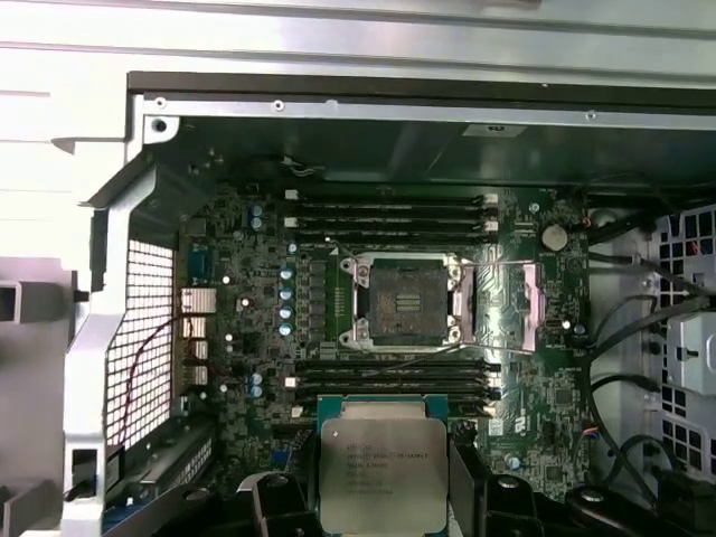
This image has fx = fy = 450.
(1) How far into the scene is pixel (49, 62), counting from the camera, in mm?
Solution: 352 millimetres
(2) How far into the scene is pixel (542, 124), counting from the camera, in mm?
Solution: 195 millimetres
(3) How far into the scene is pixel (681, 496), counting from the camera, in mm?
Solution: 281 millimetres
